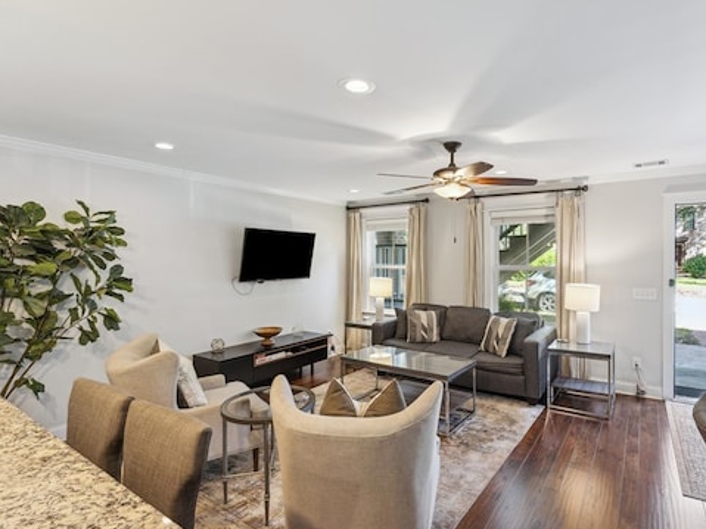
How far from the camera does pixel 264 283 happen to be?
5.36 m

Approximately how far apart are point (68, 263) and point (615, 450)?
15.4 feet

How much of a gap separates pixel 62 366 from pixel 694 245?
7.64 meters

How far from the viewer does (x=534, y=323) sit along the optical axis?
4255mm

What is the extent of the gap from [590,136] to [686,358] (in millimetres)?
4373

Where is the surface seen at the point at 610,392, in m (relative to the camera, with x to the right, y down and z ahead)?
(2.52, 1.25, 3.46)

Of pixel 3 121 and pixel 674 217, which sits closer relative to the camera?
pixel 3 121

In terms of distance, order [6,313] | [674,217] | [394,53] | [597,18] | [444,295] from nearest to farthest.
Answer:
[597,18], [394,53], [6,313], [674,217], [444,295]

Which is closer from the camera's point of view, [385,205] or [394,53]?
[394,53]

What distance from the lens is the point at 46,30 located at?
1830 mm

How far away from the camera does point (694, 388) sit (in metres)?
4.19

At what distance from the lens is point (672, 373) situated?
12.3 feet

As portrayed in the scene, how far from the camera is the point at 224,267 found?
490 centimetres

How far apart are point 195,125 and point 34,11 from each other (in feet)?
4.16

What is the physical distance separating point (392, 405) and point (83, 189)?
3514 millimetres

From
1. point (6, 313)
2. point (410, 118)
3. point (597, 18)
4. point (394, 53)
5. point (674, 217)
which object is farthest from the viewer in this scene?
point (674, 217)

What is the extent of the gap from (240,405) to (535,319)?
3.44 m

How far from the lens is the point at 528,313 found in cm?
455

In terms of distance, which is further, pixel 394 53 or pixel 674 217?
pixel 674 217

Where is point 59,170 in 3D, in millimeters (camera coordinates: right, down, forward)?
(-2486, -816, 3661)

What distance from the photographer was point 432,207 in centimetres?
560

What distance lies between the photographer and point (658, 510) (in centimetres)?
214

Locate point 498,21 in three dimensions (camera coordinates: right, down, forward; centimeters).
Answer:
(61, -100, 151)
